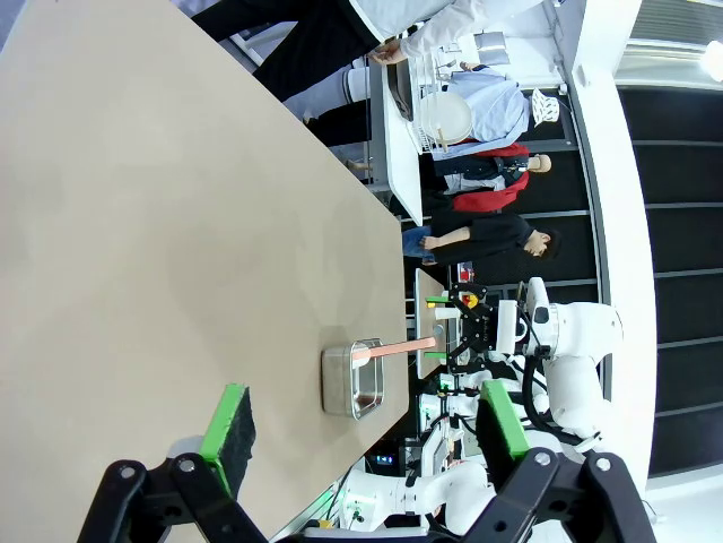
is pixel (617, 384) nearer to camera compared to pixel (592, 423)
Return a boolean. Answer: False
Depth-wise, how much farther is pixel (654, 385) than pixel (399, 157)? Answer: Roughly 2.23m.
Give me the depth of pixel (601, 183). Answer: Roughly 4.08m.
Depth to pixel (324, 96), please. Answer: Roughly 3.00m.
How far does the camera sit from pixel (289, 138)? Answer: Roughly 0.58m.
